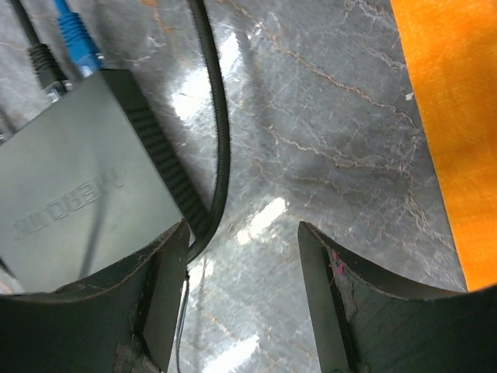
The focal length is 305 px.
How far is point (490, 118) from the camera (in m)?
0.130
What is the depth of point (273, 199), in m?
0.174
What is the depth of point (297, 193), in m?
0.168
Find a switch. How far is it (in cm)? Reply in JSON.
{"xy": [69, 186], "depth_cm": 17.9}
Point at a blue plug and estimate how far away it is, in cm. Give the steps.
Pixel: (77, 39)
Edge pixels: (64, 41), (86, 29)
Size in the image = √((86 - 64)² + (41 - 29)²) = 25 px
True size ≈ 1.3 cm
Depth = focal length · true size / size in the image = 305 · 1.3 / 25 = 15.9 cm
